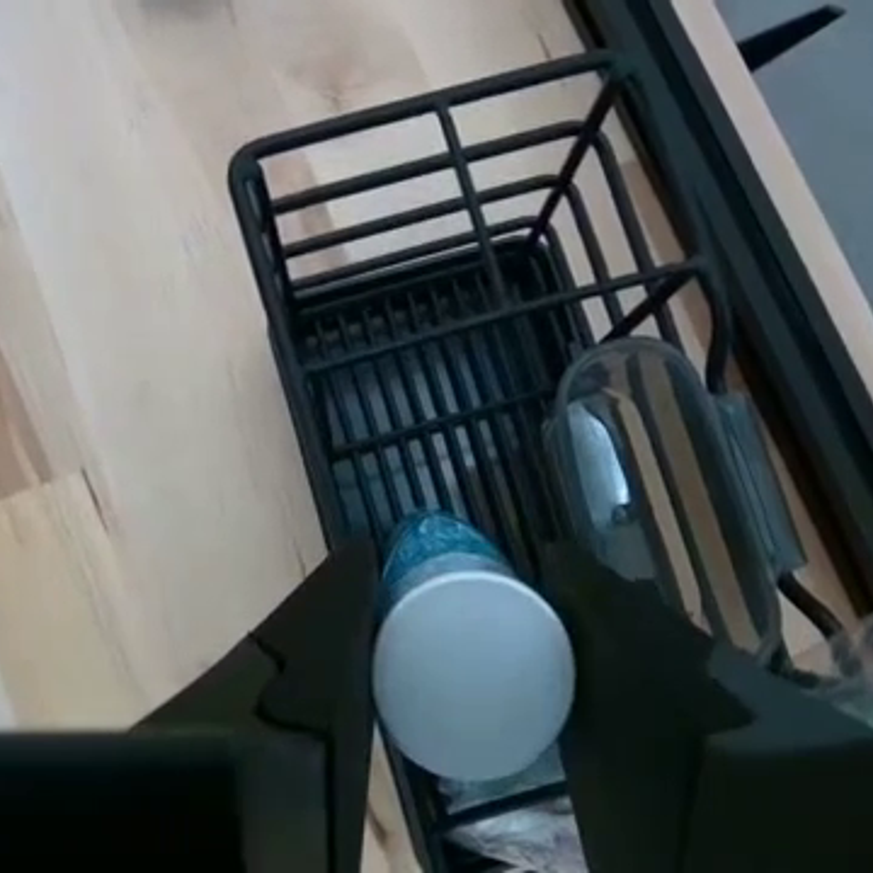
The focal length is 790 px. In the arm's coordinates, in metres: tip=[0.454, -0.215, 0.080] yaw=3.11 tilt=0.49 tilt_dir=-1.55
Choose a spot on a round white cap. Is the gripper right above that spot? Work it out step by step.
Round white cap: at (474, 672)
Going straight down, the gripper lands at: (459, 573)
Offset right in the picture ≈ 0.000 m
Offset up in the picture ≈ -0.009 m
Picture right, in the arm's axes = (cos(yaw), sin(yaw)) = (cos(3.11), sin(3.11)) = (-1.000, 0.032)
Picture up, in the arm's axes = (-sin(yaw), cos(yaw)) = (-0.032, -1.000)
Move = offset right · picture right + offset up · picture up = 0.000 · (-1.000, 0.032) + (-0.009) · (-0.032, -1.000) = (0.000, 0.009) m
Target = tip + move = (0.454, -0.215) + (0.000, 0.009) = (0.454, -0.206) m
Distance to move = √(0.000² + 0.009²) = 0.009 m
Lined up (within 0.02 m)? 0.009 < 0.02, so yes
